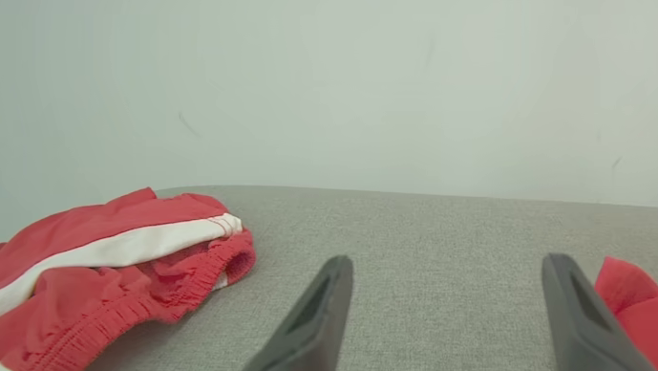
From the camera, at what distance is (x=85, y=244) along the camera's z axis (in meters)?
0.339

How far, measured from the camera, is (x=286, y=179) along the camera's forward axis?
0.687 m

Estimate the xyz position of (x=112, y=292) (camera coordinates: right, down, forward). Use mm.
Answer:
(-113, 58, 269)

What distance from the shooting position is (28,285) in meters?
0.294

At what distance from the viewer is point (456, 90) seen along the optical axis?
602 mm

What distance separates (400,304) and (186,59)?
48.9cm

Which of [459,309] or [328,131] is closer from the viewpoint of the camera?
[459,309]

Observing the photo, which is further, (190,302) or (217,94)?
(217,94)

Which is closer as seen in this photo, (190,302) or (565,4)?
(190,302)

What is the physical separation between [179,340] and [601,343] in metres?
0.262

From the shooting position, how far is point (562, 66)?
56.4 centimetres

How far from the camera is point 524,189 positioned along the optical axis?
2.026 feet

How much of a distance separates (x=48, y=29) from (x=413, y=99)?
46.4 centimetres

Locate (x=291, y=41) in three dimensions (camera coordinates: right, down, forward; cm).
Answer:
(-4.1, -17.6, 62.9)

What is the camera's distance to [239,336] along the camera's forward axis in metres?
0.280

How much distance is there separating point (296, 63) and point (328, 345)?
1.903ft

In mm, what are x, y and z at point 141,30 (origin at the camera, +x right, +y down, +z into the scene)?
(-222, -187, 663)

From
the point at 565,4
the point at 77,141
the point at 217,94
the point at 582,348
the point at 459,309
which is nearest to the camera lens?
the point at 582,348

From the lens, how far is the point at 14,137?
74.7 cm

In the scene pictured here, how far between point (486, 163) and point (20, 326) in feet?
1.726

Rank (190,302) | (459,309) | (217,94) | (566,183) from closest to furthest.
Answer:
1. (459,309)
2. (190,302)
3. (566,183)
4. (217,94)

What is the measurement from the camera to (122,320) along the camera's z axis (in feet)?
0.835

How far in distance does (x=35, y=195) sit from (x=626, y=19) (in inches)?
33.33
